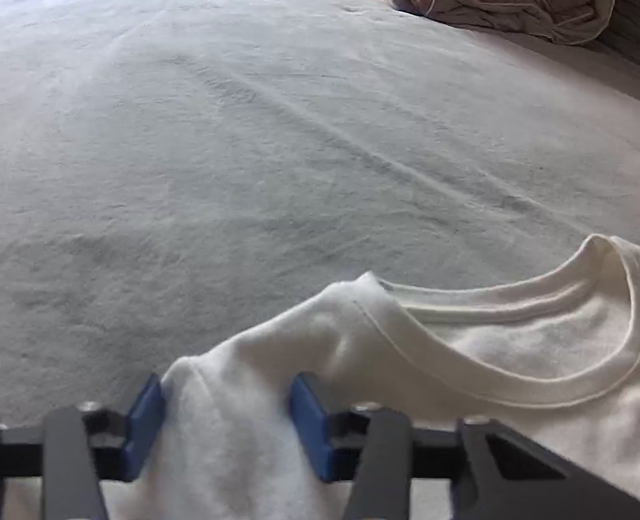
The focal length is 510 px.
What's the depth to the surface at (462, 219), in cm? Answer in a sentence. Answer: The depth of the surface at (462, 219) is 27.1 centimeters.
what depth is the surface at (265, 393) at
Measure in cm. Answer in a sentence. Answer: The surface at (265, 393) appears at a camera distance of 13.9 centimeters.
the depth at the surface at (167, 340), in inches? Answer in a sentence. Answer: The camera is separated from the surface at (167, 340) by 6.8 inches.
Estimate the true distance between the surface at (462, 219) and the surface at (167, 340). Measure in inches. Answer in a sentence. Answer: The real-world distance between the surface at (462, 219) and the surface at (167, 340) is approximately 6.8 inches.
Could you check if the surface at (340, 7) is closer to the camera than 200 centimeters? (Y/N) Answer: Y
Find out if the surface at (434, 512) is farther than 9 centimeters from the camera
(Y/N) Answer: Y
